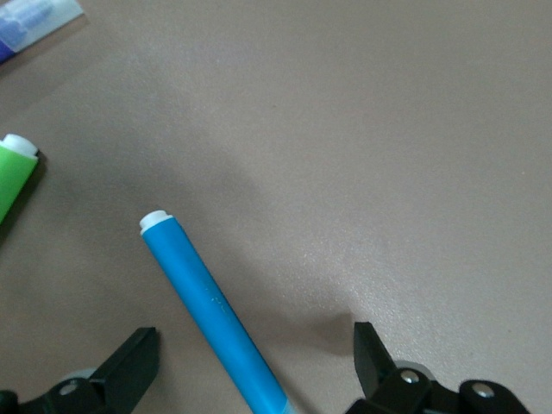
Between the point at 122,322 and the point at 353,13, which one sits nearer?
the point at 122,322

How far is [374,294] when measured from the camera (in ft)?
0.493

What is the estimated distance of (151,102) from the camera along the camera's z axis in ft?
0.479

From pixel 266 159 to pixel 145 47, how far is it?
0.073 metres

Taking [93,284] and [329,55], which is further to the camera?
[329,55]

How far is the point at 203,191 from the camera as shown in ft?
0.479

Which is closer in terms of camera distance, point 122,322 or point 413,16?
point 122,322

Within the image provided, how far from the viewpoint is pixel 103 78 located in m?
0.144

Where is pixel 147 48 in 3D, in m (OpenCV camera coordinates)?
(-0.058, -0.071, 0.148)

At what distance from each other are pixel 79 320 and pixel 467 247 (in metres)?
0.175

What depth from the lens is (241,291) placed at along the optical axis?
5.67 inches

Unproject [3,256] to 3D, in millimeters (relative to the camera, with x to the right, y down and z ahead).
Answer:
(-111, 20, 134)

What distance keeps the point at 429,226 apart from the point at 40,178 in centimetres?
17.2

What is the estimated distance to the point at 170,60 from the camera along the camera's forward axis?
0.488 feet

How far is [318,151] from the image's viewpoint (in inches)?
6.03

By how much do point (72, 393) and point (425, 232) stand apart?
149 mm

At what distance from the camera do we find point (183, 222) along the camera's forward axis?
0.471 feet
